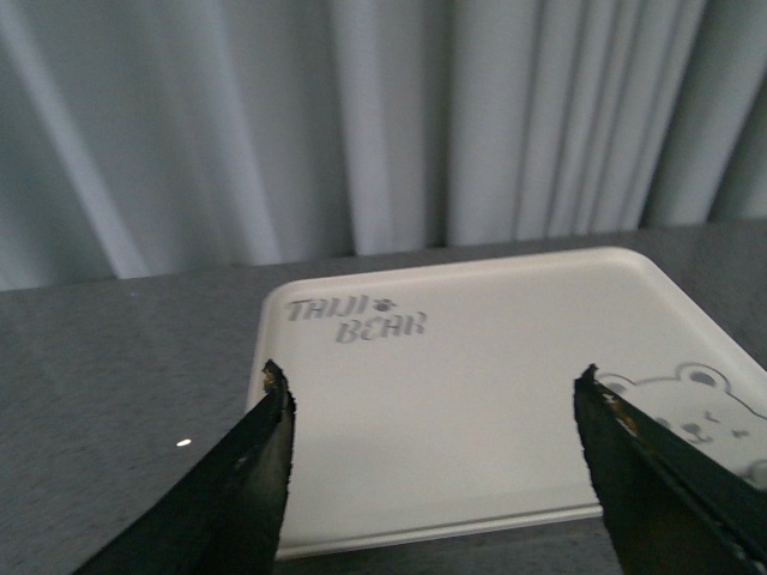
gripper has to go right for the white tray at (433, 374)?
yes
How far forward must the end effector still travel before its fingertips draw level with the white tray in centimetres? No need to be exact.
23 centimetres
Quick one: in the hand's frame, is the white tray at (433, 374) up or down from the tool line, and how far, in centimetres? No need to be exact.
18 centimetres down
